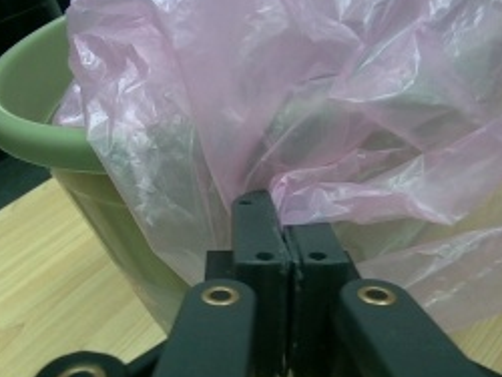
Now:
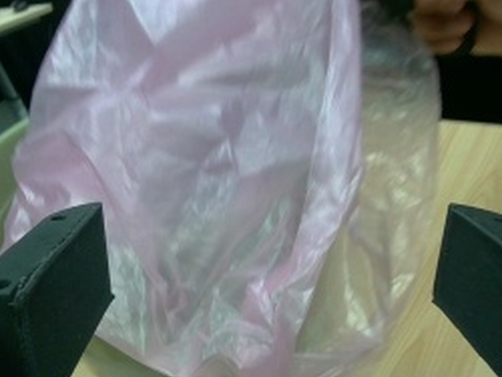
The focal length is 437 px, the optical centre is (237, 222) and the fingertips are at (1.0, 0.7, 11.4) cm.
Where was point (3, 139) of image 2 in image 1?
[54, 24]
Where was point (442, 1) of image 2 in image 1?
out of view
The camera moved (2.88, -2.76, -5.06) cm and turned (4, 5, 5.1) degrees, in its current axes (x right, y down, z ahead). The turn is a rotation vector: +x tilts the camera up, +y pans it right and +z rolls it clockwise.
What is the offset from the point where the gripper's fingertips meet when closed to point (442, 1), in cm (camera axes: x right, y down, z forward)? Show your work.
In image 1: out of view, so can't triangulate
Depth by eye ≈ 25.6 cm
Right of the camera ≈ 12.2 cm
Down from the camera ≈ -13.2 cm
Offset = (right, down, depth) - fingertips = (12.2, -13.2, 25.6) - (1.0, 0.7, 11.4) = (11.2, -13.9, 14.2) cm
Between the fingers? no
